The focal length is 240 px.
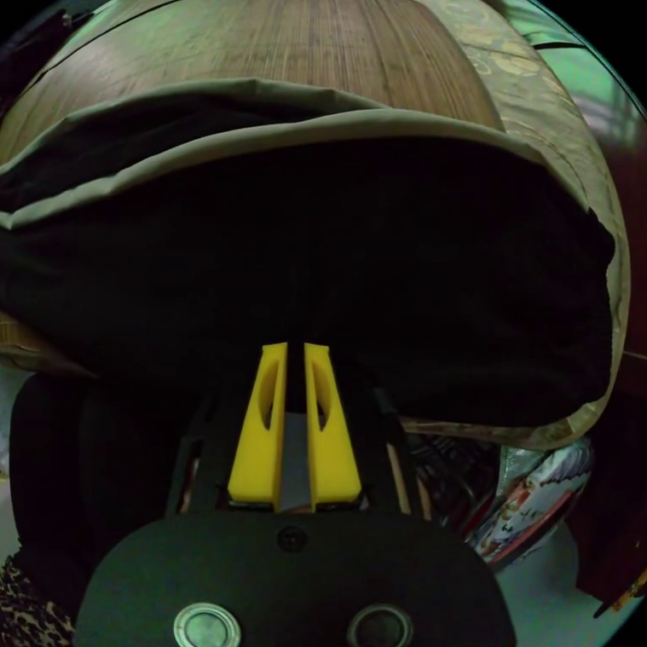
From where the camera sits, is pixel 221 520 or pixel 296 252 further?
pixel 296 252

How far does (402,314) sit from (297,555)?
18.1cm

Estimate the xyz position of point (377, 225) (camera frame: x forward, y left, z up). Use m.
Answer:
(0.181, -0.042, 0.077)

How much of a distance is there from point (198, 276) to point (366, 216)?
0.469ft

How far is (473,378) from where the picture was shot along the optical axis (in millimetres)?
194

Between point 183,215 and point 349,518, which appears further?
point 183,215

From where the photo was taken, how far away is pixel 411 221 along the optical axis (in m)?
0.180

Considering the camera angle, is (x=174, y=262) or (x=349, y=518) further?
(x=174, y=262)

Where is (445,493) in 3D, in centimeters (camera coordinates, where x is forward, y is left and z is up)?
(38.7, -27.0, -34.4)

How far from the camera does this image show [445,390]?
0.648 ft

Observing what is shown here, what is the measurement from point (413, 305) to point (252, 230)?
142 millimetres

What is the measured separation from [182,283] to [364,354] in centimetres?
16.3

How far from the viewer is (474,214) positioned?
0.178m

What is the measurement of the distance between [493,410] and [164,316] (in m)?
0.327

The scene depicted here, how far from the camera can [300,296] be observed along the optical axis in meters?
0.189

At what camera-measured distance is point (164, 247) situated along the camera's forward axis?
17.7 cm

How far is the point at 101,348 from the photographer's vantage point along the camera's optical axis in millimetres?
170

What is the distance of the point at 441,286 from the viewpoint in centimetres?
18.9

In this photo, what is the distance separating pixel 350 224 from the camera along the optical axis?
181 millimetres

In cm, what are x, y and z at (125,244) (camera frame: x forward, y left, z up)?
(17.2, 18.0, 8.2)

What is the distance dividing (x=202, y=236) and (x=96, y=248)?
0.408ft
